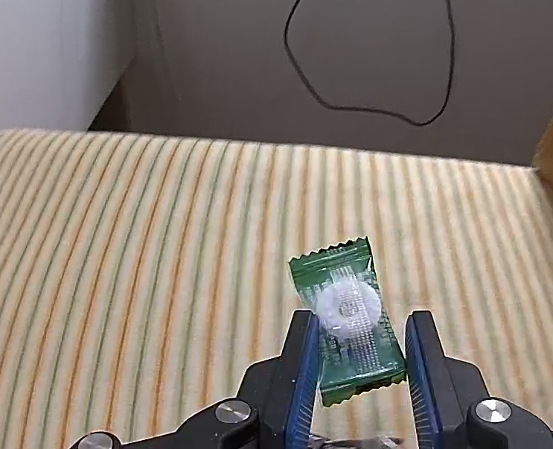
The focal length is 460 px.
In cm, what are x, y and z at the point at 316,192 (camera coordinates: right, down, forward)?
(2.1, -1.6, 23.5)

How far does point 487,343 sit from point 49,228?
0.216 metres

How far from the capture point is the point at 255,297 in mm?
195

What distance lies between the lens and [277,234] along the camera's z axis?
0.712 feet

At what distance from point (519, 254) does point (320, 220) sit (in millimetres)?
106

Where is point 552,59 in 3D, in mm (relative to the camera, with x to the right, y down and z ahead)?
(356, -219, 495)

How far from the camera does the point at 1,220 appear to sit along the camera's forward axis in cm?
21.4

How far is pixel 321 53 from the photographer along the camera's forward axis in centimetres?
52.5

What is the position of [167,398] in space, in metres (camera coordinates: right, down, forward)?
(-0.044, 0.066, 0.164)

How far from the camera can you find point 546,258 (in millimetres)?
212

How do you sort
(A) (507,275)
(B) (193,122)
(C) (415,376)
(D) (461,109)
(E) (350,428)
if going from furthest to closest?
(B) (193,122) → (D) (461,109) → (A) (507,275) → (E) (350,428) → (C) (415,376)

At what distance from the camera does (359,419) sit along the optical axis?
0.528 feet

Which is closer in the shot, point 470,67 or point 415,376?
point 415,376

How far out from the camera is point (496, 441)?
6.8 centimetres

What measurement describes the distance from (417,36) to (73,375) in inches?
19.88

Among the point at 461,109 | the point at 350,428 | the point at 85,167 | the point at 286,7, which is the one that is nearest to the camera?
the point at 350,428

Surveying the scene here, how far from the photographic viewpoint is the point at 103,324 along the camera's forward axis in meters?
0.183

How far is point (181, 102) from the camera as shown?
0.599 m

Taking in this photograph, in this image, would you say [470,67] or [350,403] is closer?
[350,403]

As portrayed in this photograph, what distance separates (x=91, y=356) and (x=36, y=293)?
0.141 ft

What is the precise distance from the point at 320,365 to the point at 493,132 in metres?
0.586

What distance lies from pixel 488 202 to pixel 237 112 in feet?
1.402

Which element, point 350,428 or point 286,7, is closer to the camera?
point 350,428
